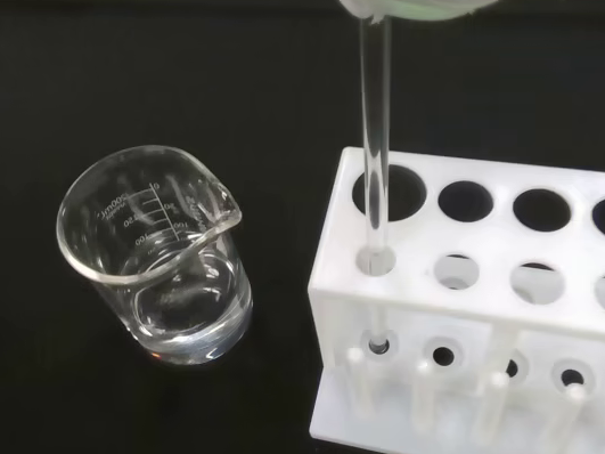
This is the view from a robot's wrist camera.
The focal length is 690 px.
(1) Tell me which of the white test tube rack at pixel [508, 329] and the spot at [419, 426] sits nearer to the lens. Reply in plain English.
Solution: the white test tube rack at pixel [508, 329]
(2) Estimate the distance from the camera to the spot at [155, 316]. Report lengths in metres. Reply in plain English.
Solution: Roughly 0.30 m from the viewpoint.
(3) How far away from the viewer does the spot at [45, 272] sit, in metres? Reply in plain English.
Solution: Depth: 0.39 m.
(4) At what distance from the camera does the spot at [420, 171] appear, in metres? Reply in plain English.
Solution: Its depth is about 0.29 m.
(5) Please tell me the depth of the spot at [488, 371] as seen from the camera. Report lengths in metres. Reply in plain English.
Solution: Maybe 0.29 m.
(6) From the camera, how far is the spot at [528, 453], in metres? Reply in plain English.
Solution: Estimated at 0.31 m.
(7) Let me know the depth of the spot at [577, 199]. Report lengths in metres. Reply in plain English.
Solution: Maybe 0.28 m.
(8) Find the distance between the white test tube rack at pixel [508, 329] and the spot at [420, 171]. Report lengths in metres. Reply in plain English.
Solution: Estimated: 0.07 m.
